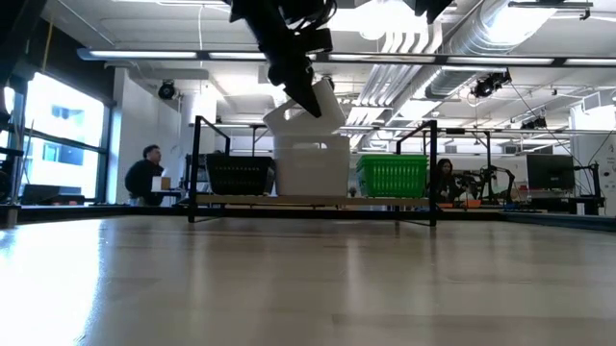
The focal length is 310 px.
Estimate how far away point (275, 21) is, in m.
0.49
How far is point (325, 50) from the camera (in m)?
0.54
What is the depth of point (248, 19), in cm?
49.8
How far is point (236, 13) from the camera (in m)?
0.49
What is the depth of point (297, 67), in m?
0.44
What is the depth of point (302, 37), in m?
0.50
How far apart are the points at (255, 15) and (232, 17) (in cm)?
3.9
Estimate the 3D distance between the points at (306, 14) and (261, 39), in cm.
10.0
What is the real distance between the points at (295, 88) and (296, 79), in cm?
2.6
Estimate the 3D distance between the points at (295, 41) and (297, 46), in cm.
0.8
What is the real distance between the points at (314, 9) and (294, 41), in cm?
9.2
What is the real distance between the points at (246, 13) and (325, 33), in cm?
12.8
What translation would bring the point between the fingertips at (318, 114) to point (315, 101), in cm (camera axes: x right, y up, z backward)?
-0.5, 2.0, 1.6
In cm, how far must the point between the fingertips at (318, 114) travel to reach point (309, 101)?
3.0
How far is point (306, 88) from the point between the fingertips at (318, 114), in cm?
5.0
